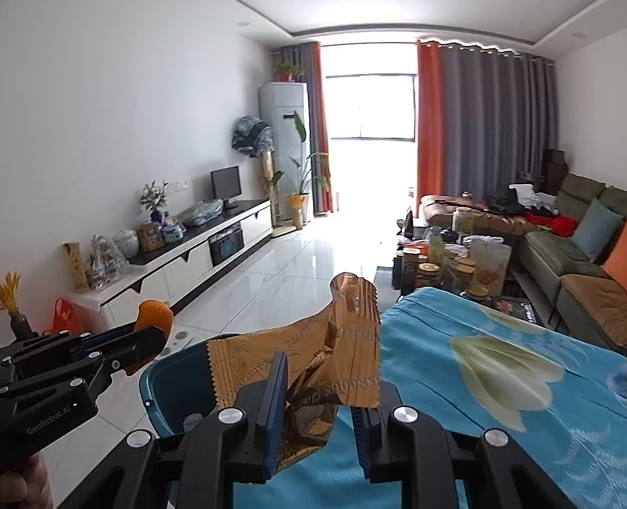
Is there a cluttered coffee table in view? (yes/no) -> Yes
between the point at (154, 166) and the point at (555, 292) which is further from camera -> The point at (154, 166) is further away.
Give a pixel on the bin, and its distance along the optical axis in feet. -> (180, 388), 1.4 feet
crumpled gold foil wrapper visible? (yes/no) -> Yes
